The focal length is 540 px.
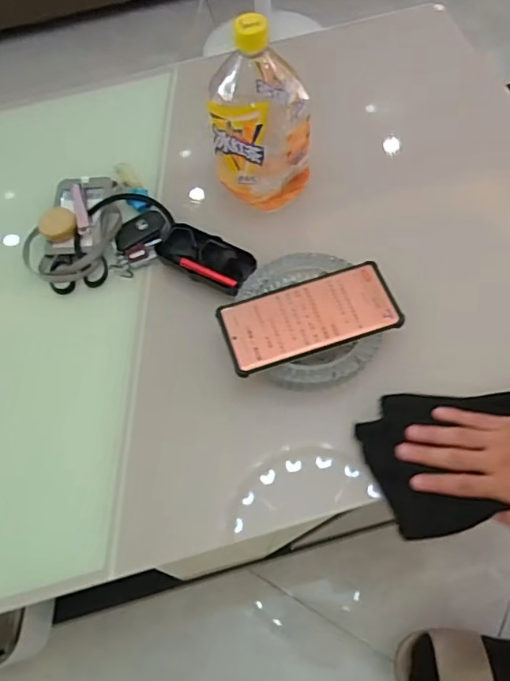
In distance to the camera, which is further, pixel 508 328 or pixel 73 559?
pixel 508 328

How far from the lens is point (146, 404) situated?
0.548 m

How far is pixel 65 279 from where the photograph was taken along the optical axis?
0.595 m

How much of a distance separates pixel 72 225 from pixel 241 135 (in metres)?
0.225

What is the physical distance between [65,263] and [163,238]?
0.117m

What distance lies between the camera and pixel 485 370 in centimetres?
131.9

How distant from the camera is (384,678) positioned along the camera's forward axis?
80.8 cm

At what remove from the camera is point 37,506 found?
0.639 metres

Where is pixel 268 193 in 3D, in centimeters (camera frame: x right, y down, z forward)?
(1.5, -16.6, 61.4)

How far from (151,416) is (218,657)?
48.6 cm

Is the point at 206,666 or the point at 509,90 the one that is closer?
the point at 206,666

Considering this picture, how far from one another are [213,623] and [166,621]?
73 millimetres

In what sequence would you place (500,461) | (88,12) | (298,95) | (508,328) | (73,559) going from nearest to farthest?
(500,461) < (298,95) < (73,559) < (508,328) < (88,12)

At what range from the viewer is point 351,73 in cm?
139.4

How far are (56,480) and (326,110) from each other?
3.635 ft

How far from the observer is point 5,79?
1634 millimetres

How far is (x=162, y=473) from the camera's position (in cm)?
52.3

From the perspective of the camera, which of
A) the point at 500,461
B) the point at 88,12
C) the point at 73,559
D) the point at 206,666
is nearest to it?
the point at 500,461

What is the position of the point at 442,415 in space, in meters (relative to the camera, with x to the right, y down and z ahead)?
(0.173, 0.070, 0.498)

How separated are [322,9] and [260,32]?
1.287 m

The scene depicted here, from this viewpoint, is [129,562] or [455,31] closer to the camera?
[129,562]

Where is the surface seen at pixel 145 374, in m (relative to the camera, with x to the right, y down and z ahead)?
(-0.113, 0.035, 0.558)

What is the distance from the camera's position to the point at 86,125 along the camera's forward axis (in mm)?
834
